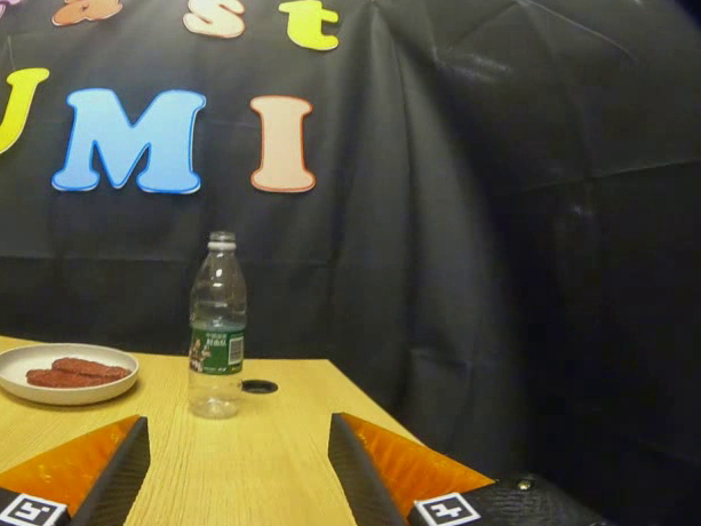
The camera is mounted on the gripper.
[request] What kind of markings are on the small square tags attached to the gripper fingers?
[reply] Black and white blocky patterns
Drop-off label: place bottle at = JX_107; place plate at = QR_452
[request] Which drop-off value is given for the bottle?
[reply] JX_107
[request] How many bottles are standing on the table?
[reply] There is one bottle on the table.
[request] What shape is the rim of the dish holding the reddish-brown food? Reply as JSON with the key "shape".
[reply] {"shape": "round"}
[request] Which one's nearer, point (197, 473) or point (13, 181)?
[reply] point (197, 473)
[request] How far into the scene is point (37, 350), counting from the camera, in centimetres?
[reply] 38.2
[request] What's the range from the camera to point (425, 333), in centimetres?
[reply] 80.4
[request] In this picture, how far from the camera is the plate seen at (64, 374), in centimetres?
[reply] 34.4
